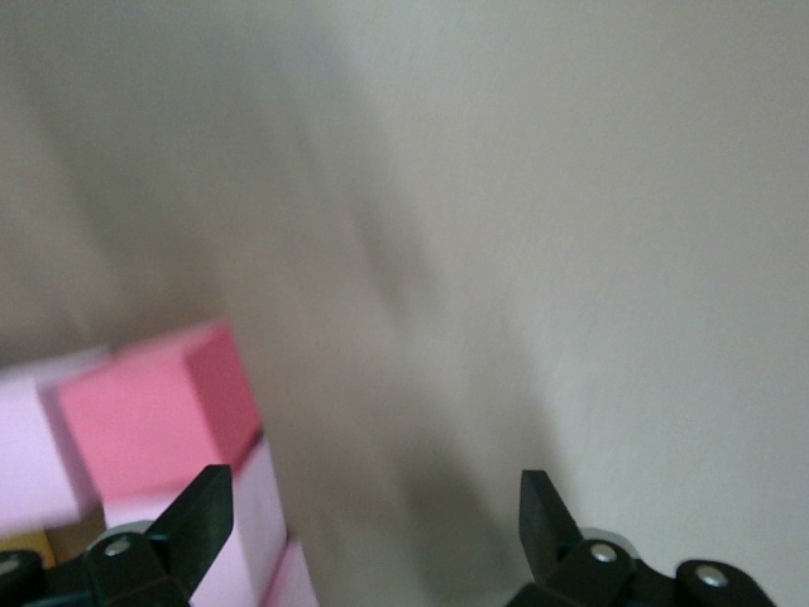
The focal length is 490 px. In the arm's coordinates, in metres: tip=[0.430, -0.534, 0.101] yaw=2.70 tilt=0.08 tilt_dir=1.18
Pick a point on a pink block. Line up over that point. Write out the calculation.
Pink block: at (158, 417)
Where the gripper would land: (389, 389)
Offset right in the image ~ -0.097 m
Offset up in the image ~ 0.009 m, ignoring height (the point only appears below the landing spot because of the viewpoint)
Image right, in the arm's axes = (cos(yaw), sin(yaw)) = (cos(2.70), sin(2.70)) = (-0.904, 0.427)
Image up, in the arm's axes = (-sin(yaw), cos(yaw)) = (-0.427, -0.904)
Move = offset right * image right + offset up * image up = -0.097 * (-0.904, 0.427) + 0.009 * (-0.427, -0.904) = (0.084, -0.050) m
Goal = tip + move = (0.430, -0.534) + (0.084, -0.050) = (0.514, -0.584) m
Length of the move = sqrt(0.084**2 + (-0.050)**2) = 0.098 m
Lined up before moving (within 0.02 m)? 0.098 >= 0.02, so no
